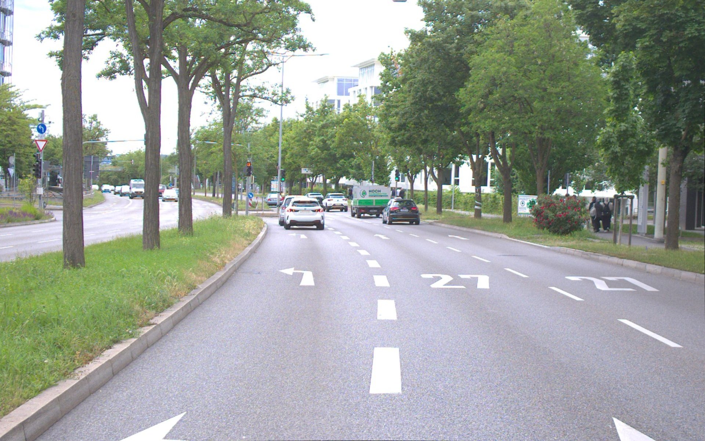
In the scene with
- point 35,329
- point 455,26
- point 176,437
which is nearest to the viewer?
point 176,437

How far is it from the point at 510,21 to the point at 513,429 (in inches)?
1918

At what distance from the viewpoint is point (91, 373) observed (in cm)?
947

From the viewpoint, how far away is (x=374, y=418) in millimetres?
8646

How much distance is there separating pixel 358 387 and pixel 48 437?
118 inches

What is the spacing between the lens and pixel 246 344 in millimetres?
12835

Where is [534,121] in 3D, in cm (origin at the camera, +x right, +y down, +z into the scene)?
(727, -371, 4967)

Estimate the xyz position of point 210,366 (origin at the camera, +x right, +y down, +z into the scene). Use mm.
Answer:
(-1230, 1318, 11106)

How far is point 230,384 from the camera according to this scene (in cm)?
1006

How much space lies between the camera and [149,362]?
37.4 ft

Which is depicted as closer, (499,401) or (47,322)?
(499,401)

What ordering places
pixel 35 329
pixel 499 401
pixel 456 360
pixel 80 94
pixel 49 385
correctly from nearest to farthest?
pixel 49 385, pixel 499 401, pixel 35 329, pixel 456 360, pixel 80 94

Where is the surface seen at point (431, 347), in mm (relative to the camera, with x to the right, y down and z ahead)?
(825, 1329, 12778)

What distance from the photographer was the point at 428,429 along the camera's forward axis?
8170 mm

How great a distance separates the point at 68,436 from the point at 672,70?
28.5m

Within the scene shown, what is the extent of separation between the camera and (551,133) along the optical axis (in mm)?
51629

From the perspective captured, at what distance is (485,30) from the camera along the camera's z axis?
56.7 meters

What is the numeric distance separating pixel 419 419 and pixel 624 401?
1.85 m

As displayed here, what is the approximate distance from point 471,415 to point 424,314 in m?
7.61

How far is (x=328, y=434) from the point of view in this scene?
26.0 feet

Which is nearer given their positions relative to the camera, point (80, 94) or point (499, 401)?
point (499, 401)

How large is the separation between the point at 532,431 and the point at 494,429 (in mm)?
248

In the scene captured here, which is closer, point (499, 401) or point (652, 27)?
point (499, 401)
